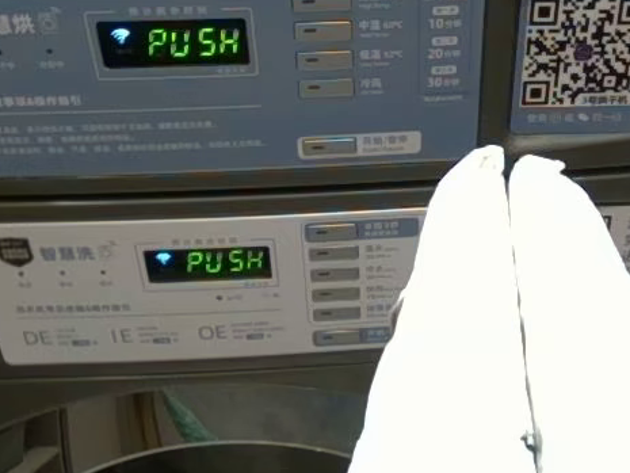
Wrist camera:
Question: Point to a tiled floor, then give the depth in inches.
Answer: Can't see any tiled floor

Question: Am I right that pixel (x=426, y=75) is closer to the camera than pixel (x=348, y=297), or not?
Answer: Yes

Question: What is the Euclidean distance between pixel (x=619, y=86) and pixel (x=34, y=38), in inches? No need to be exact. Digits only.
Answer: 12

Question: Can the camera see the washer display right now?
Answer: Yes

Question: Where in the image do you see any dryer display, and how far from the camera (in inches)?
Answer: (x=172, y=41), 17 inches

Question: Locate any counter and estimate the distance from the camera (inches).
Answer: No counter in view

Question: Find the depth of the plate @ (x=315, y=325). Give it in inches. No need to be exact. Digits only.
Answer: Plate not found

